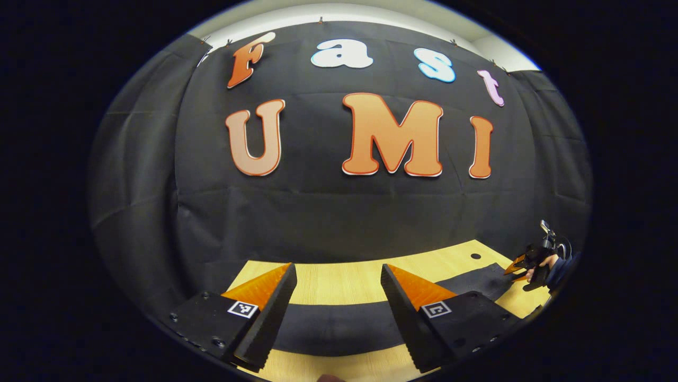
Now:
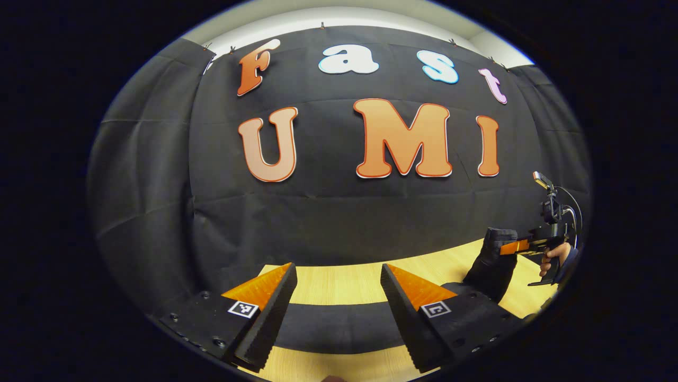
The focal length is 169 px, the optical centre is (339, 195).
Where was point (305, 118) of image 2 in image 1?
[293, 111]
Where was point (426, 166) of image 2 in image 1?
[415, 164]
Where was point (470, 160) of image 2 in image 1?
[461, 161]
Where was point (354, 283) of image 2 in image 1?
[337, 282]
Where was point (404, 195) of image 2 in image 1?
[392, 194]
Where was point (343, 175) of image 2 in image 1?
[328, 171]
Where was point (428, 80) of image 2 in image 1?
[424, 78]
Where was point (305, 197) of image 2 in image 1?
[289, 192]
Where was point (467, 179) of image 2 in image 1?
[457, 179]
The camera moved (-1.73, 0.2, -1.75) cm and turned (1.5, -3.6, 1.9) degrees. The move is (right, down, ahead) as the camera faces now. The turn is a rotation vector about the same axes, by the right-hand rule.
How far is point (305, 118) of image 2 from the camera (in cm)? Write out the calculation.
In image 1: (293, 111)
Lens distortion: too large to triangulate
Estimated depth ≈ 53.9 cm
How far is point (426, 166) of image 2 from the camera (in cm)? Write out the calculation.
In image 1: (415, 164)
Lens distortion: too large to triangulate
Estimated depth ≈ 56.4 cm
